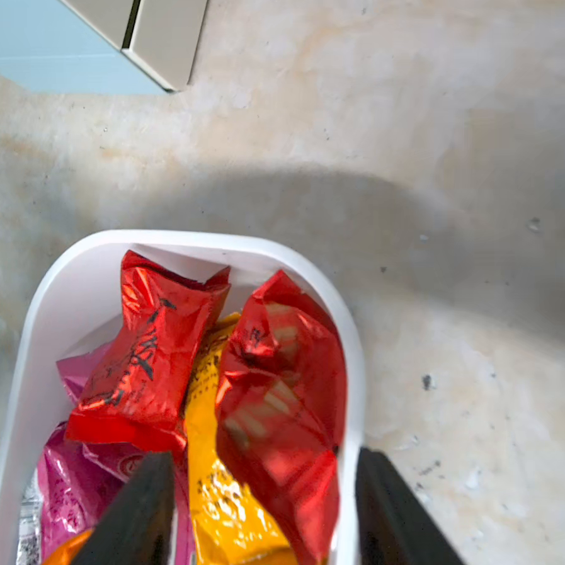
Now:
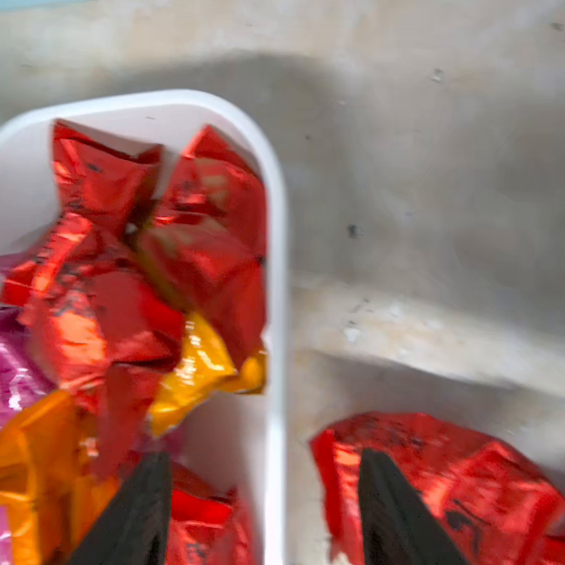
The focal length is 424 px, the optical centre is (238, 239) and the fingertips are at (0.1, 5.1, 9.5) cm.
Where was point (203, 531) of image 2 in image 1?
out of view
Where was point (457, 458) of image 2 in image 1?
out of view
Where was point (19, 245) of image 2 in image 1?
[82, 346]
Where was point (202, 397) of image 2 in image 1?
[254, 564]
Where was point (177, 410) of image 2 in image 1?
out of view
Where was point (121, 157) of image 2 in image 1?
[192, 287]
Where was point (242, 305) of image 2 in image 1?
[312, 506]
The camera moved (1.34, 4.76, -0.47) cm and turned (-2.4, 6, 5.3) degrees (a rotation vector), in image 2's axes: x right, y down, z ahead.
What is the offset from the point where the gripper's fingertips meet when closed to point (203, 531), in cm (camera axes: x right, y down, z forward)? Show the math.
Match in image 1: out of view, so can't triangulate
Depth by eye ≈ 16.1 cm
Right of the camera ≈ -1.4 cm
Down from the camera ≈ 10.4 cm
Offset = (right, down, depth) − fingertips = (-1.4, 10.4, 16.1) − (0.1, 5.1, 9.5) = (-1.5, 5.3, 6.6) cm
Between the fingers? no
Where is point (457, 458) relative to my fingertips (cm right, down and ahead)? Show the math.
Match in image 1: out of view, so can't triangulate
Depth by eye ≈ 15.3 cm
Right of the camera ≈ 7.9 cm
Down from the camera ≈ 7.4 cm
Offset = (right, down, depth) − fingertips = (7.9, 7.4, 15.3) − (0.1, 5.1, 9.5) = (7.8, 2.3, 5.8) cm
Between the fingers? no
